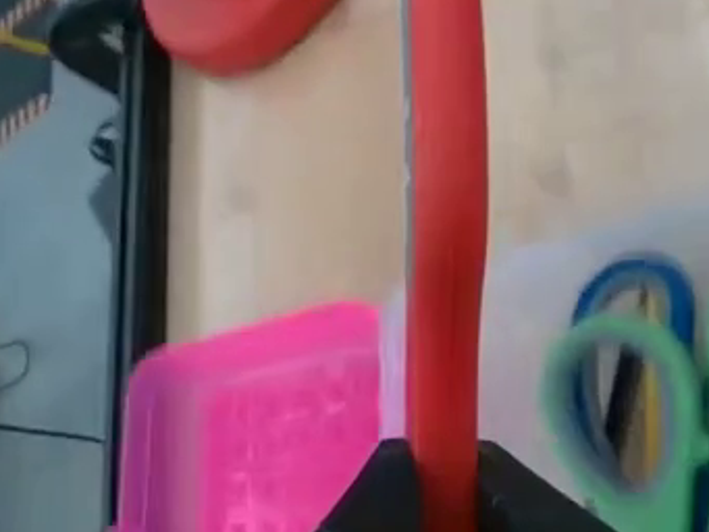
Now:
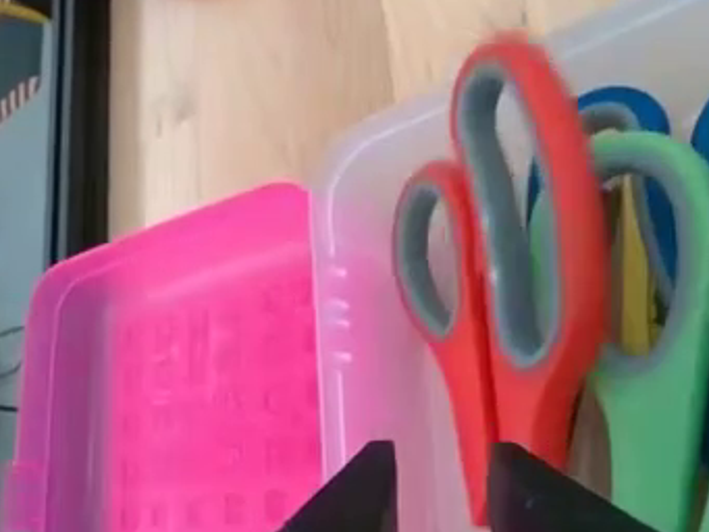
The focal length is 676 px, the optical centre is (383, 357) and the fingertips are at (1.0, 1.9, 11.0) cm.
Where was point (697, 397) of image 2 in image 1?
[685, 524]
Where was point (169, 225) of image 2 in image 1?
[248, 330]
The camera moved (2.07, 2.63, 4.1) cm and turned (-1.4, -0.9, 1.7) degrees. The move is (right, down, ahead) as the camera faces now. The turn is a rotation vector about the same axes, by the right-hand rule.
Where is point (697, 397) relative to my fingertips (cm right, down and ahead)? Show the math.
Match in image 1: (685, 524)
Lens distortion: small
With the camera's turn undone = (685, 524) rotated by (1.4, 0.9, -1.7) degrees = (701, 499)
Parallax in y = 499 − 397 = 102 px
Pixels from centre = 499 − 357 = 142 px
Depth = (focal length × move down − pixels from centre × move ahead) / parallax = (676 × 2.63 − 142 × 4.1) / 102 = (1777.88 − 582.2) / 102 = 1195.68 / 102 = 11.7 cm
Right of the camera = (x − centre x) × depth / focal length = (697 − 383) × 11.7 / 676 = 5.4 cm
Down from the camera = (y − centre y) × depth / focal length = (397 − 357) × 11.7 / 676 = 0.7 cm
From the fingertips = (right, down, depth) − fingertips = (5.4, 0.7, 11.7) − (1.0, 1.9, 11.0) = (4.4, -1.2, 0.7) cm
Between the fingers? maybe
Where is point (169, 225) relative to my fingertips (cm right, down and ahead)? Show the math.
Match in image 1: (248, 330)
Lens distortion: small
With the camera's turn undone = (248, 330) rotated by (1.4, 0.9, -1.7) degrees = (258, 317)
Parallax in y = 317 − 225 = 92 px
Pixels from centre = 317 − 357 = -40 px
Depth = (focal length × move down − pixels from centre × move ahead) / parallax = (676 × 2.63 − (-40) × 4.1) / 92 = (1777.88 − (-164)) / 92 = 1941.88 / 92 = 21.1 cm
Right of the camera = (x − centre x) × depth / focal length = (169 − 383) × 21.1 / 676 = -6.7 cm
Down from the camera = (y − centre y) × depth / focal length = (225 − 357) × 21.1 / 676 = -4.1 cm
From the fingertips = (right, down, depth) − fingertips = (-6.7, -4.1, 21.1) − (1.0, 1.9, 11.0) = (-7.7, -6.0, 10.1) cm
Between the fingers? no
